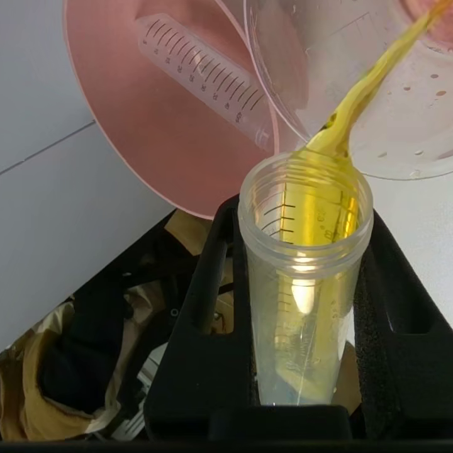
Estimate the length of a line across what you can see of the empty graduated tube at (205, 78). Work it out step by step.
Physical size ≈ 2.8 cm
Endpoints: (193, 95), (224, 56)
Size in pixels = sqrt((224 - 193)^2 + (95 - 56)^2) = 50 px
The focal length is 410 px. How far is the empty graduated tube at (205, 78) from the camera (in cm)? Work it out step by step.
Depth = focal length * physical size / size in pixels = 410 * 2.8 / 50 = 23.0 cm
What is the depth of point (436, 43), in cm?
18.9
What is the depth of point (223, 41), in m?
0.24
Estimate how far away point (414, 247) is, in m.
0.28
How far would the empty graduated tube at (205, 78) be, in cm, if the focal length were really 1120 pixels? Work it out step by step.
Depth = focal length * physical size / size in pixels = 1120 * 2.8 / 50 = 62.7 cm
